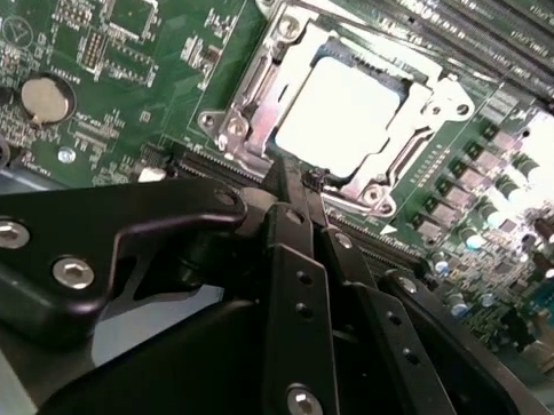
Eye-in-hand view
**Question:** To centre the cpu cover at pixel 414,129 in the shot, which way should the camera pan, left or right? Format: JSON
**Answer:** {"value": "right"}

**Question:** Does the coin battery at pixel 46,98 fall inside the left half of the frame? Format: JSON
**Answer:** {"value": "yes"}

